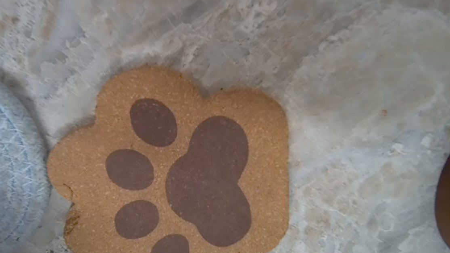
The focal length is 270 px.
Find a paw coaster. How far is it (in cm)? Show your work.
Pixel: (173, 177)
Endpoints: (50, 179), (288, 179)
Size in pixels = 288 - 50 = 238 px
True size ~ 12.2 cm
Distance = focal length * true size / size in pixels = 270 * 12.2 / 238 = 13.8 cm
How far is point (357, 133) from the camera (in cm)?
14.1
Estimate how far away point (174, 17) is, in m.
0.123
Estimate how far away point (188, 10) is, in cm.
12.3
